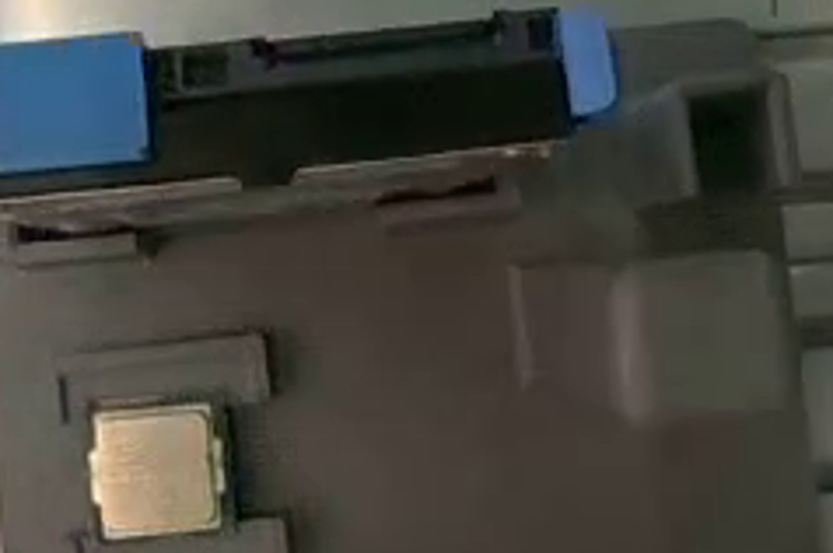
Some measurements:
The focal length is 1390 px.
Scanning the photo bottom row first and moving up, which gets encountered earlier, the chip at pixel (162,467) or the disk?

The chip.

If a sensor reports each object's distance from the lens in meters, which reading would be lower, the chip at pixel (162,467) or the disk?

The disk.

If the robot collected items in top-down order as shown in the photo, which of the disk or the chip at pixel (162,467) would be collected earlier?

The disk.

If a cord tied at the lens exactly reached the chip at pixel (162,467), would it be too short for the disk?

No.

